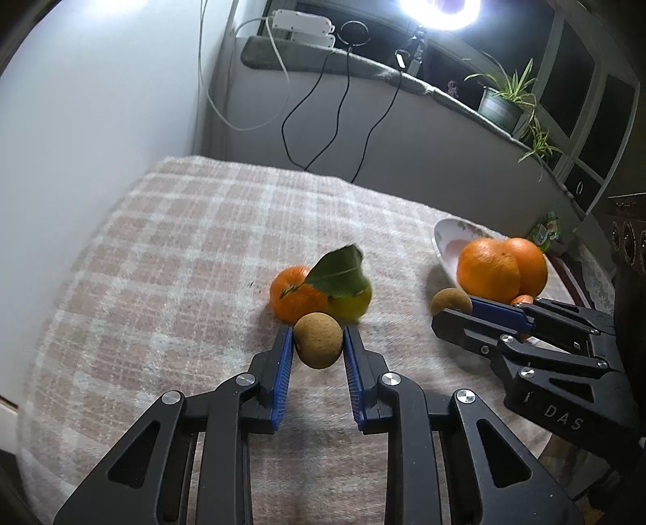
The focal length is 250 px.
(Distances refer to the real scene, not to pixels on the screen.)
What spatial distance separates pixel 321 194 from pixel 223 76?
1.332 ft

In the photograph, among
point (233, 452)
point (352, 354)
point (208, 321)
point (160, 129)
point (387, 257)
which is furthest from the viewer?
point (160, 129)

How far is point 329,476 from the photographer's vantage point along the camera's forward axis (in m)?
0.097

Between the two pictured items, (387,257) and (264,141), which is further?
(264,141)

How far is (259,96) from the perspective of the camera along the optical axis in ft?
1.426

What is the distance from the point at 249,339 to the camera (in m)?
0.145

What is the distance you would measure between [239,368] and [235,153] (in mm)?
543

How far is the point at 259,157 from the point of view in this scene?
53.6 cm

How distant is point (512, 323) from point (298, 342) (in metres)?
0.131

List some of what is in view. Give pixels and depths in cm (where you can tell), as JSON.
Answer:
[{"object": "potted plant", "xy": [504, 101]}, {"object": "green leaf", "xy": [339, 272], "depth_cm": 14.7}, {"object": "bright ring light", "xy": [437, 12]}, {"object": "yellow-green fruit", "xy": [351, 303]}, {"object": "small tangerine", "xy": [296, 292], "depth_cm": 14.7}]

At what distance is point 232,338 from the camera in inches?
5.58

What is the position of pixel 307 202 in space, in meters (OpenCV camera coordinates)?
(-0.013, -0.073, 0.265)

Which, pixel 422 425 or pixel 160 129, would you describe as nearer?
pixel 422 425

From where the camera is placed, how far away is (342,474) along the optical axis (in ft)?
0.326

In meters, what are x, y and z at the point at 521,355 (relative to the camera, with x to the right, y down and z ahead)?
(0.091, 0.039, 0.079)

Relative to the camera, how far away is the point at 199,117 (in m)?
0.393

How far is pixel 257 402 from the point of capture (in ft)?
0.237

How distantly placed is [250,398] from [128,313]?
11.6 cm
